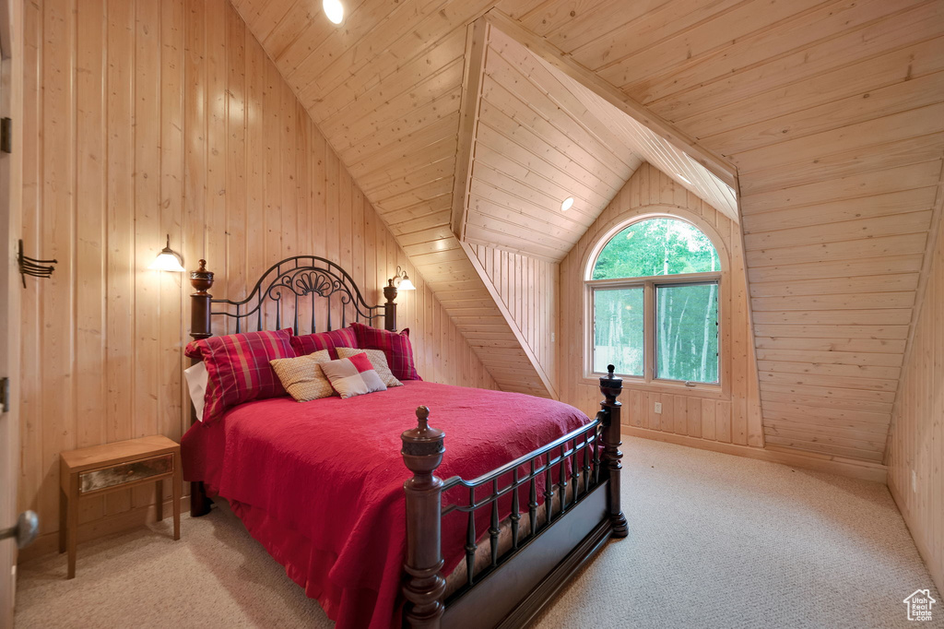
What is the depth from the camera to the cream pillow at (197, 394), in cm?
250.0
